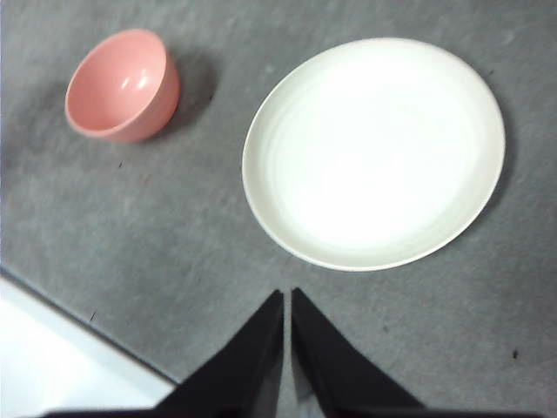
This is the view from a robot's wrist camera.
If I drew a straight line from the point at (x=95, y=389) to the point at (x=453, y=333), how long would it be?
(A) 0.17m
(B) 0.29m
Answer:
(B)
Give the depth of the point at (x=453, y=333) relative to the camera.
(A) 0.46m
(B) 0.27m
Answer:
(B)
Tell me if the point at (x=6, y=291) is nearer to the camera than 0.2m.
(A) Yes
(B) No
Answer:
(B)
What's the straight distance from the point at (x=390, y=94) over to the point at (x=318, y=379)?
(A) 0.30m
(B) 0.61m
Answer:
(A)
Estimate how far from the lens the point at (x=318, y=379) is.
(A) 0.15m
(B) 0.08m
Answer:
(B)
